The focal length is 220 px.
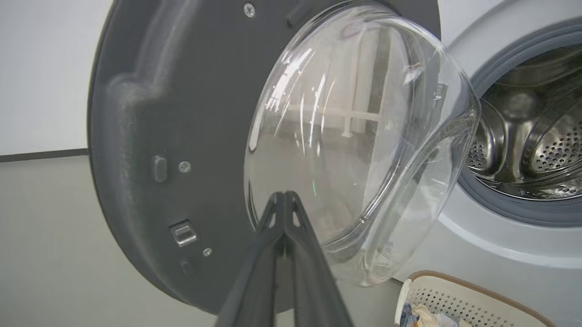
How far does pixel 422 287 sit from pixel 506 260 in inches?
6.40

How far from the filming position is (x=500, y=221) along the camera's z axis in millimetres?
400

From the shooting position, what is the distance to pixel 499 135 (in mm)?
589

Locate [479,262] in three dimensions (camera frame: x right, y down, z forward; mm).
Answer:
(381, 207, 432)

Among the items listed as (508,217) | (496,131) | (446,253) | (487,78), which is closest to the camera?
(487,78)

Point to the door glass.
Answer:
(354, 136)

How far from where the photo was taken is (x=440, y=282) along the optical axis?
45.3cm

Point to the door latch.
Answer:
(183,233)

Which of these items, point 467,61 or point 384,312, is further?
point 384,312

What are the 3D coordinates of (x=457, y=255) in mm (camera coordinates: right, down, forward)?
(349, 201, 455)

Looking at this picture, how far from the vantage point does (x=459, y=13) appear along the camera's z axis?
0.303 m

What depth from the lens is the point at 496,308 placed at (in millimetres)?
412

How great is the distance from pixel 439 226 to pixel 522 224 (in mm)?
135

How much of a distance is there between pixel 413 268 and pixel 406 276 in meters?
0.033

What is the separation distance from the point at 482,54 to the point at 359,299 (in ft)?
1.822

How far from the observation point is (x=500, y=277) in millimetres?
418

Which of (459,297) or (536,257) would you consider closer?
(536,257)

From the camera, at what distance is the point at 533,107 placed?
1.735 ft

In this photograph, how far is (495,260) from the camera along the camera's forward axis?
0.414 metres
